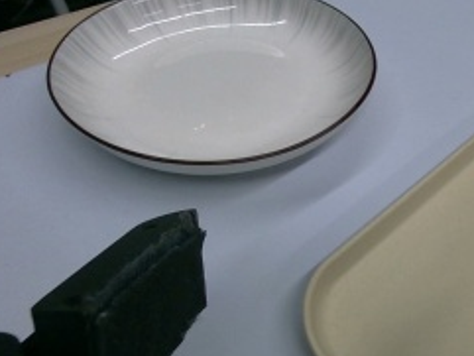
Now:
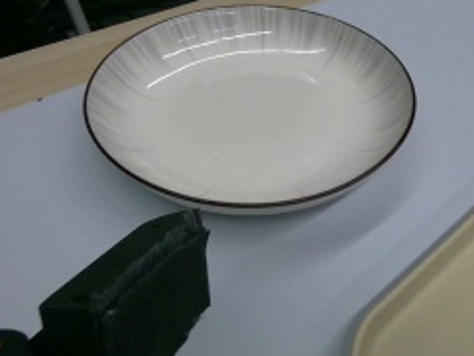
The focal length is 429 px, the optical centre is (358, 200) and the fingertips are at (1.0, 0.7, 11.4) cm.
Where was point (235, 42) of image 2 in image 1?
[203, 16]
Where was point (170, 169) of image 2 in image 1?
[137, 134]
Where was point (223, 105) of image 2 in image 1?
[190, 77]
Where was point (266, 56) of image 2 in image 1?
[234, 30]
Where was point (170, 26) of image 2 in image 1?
[136, 1]
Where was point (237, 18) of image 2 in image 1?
out of view
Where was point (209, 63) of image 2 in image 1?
[177, 38]
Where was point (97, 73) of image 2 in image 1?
[61, 45]
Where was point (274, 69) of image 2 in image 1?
[243, 44]
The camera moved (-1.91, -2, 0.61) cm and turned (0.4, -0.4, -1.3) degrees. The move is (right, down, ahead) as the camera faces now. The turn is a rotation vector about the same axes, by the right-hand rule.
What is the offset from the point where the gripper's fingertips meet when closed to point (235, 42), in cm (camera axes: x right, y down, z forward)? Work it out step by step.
Same point in image 1: (203, 16)
Lens distortion: small
With the camera's turn undone = (203, 16) rotated by (-0.4, 0.4, 1.3) degrees = (211, 17)
Shift in y = 17 - 42 = -25 px
Pixels from centre = 17 - 200 = -183 px
Depth = (focal length * move down - pixels from centre * move ahead) / shift = (429 * (-2) - (-183) * 0.61) / (-25) = (-858 - (-111.63)) / (-25) = -746.37 / (-25) = 29.9 cm
Right of the camera = (x - centre x) * depth / focal length = (235 - 358) * 29.9 / 429 = -8.6 cm
Down from the camera = (y - centre y) * depth / focal length = (42 - 200) * 29.9 / 429 = -11.0 cm
From the fingertips = (right, down, depth) - fingertips = (-8.6, -11.0, 29.9) - (1.0, 0.7, 11.4) = (-9.6, -11.7, 18.5) cm
Between the fingers? no
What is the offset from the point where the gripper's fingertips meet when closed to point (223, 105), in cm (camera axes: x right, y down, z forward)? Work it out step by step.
Same point in image 1: (190, 77)
Lens distortion: small
With the camera's turn undone = (190, 77) rotated by (-0.4, 0.4, 1.3) degrees = (197, 77)
Shift in y = 77 - 105 = -28 px
Pixels from centre = 77 - 200 = -123 px
Depth = (focal length * move down - pixels from centre * move ahead) / shift = (429 * (-2) - (-123) * 0.61) / (-28) = (-858 - (-75.03)) / (-28) = -782.97 / (-28) = 28.0 cm
Right of the camera = (x - centre x) * depth / focal length = (223 - 358) * 28.0 / 429 = -8.8 cm
Down from the camera = (y - centre y) * depth / focal length = (105 - 200) * 28.0 / 429 = -6.2 cm
From the fingertips = (right, down, depth) - fingertips = (-8.8, -6.2, 28.0) - (1.0, 0.7, 11.4) = (-9.8, -6.9, 16.6) cm
Between the fingers? no
